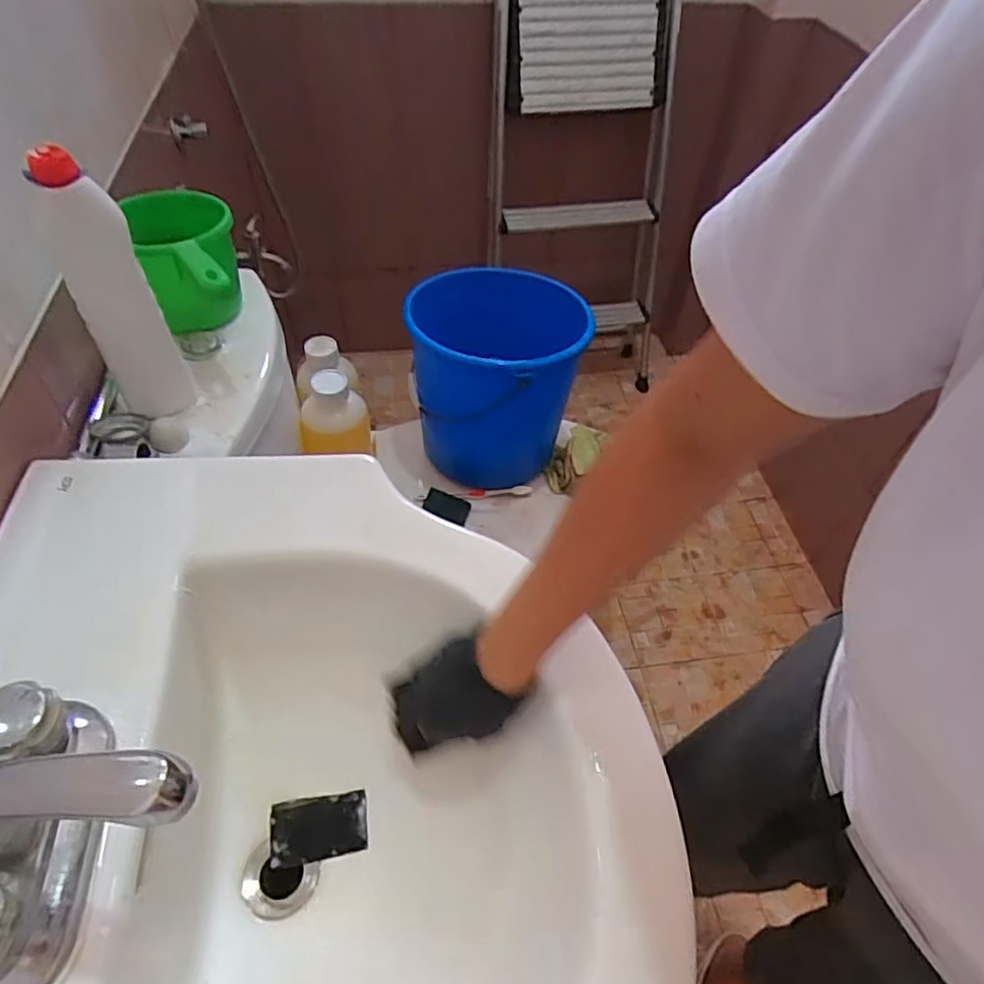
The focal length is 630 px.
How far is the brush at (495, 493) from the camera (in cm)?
97.1
